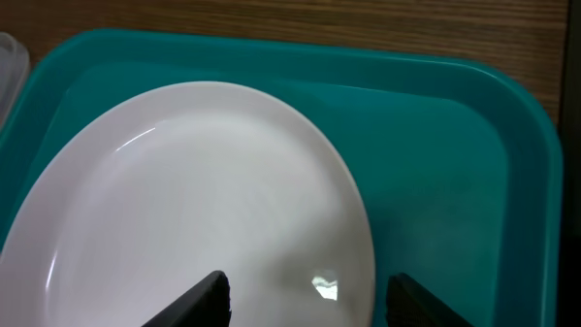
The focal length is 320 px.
The sideways direction that takes the gripper toward the bare teal tray at 440,132 is right.
To be horizontally centred in the photo, the round white plate at 199,184 would need to move right.
Toward the bare teal tray at 440,132, the round white plate at 199,184 must move in the image in this vertical direction: up.
